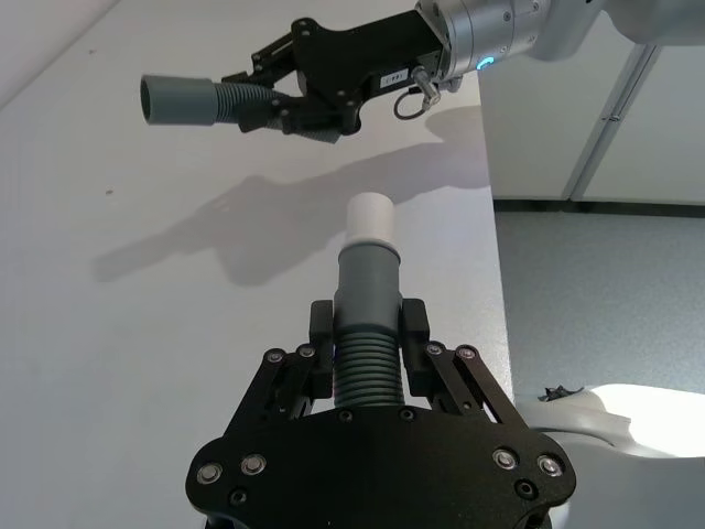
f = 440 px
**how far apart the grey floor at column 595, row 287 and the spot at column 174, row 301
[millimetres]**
My estimate is 1092 mm.

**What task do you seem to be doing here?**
Two grippers are each holding a grey tube piece, perhaps to join the pieces together.

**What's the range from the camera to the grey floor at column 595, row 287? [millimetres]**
Maybe 1089 mm.

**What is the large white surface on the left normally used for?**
It looks like a tabletop, used for placing and working on things.

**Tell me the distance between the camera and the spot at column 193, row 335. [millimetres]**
About 262 mm.

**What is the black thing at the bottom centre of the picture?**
A robot gripper

